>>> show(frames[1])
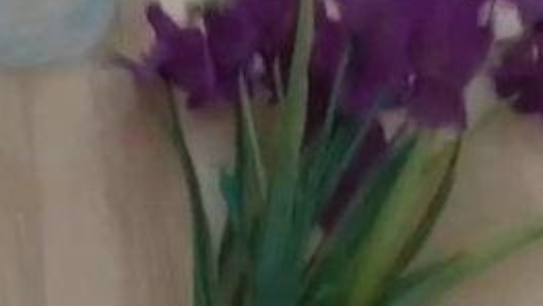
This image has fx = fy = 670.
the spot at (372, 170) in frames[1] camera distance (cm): 17.5
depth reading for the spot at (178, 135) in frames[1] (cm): 20.7
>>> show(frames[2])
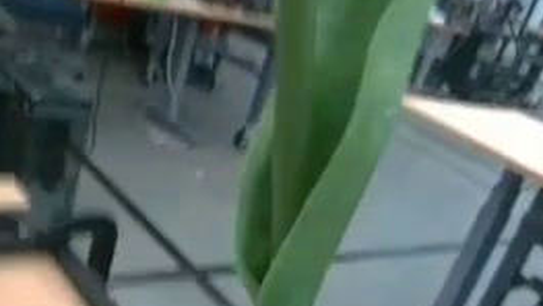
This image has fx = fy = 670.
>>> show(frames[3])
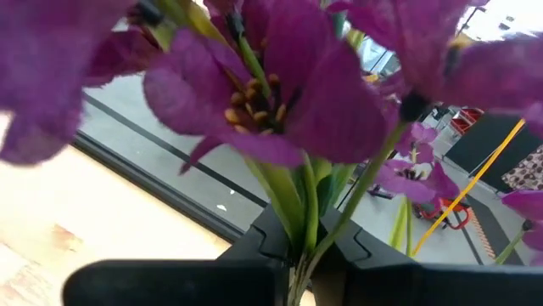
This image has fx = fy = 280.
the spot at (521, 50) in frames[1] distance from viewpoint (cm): 20.3
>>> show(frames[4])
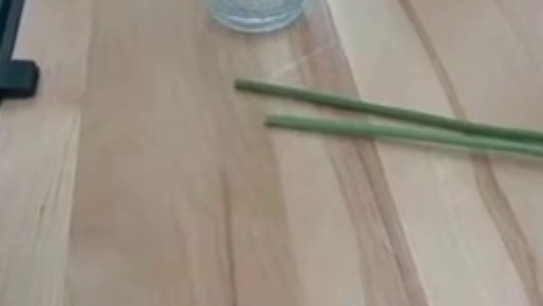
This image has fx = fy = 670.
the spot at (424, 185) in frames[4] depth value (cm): 30.1
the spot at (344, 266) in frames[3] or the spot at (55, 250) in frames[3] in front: spot at (344, 266) in frames[3]
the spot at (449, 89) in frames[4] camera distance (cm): 34.8
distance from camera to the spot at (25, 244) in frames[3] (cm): 30.0
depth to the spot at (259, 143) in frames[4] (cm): 32.1
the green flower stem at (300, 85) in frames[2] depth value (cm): 9.0
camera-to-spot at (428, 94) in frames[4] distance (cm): 34.6
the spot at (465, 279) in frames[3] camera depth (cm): 3.5
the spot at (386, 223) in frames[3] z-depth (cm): 242.3
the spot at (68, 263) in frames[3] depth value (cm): 30.4
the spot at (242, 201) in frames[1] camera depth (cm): 17.6
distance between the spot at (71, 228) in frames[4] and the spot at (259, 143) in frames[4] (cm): 9.6
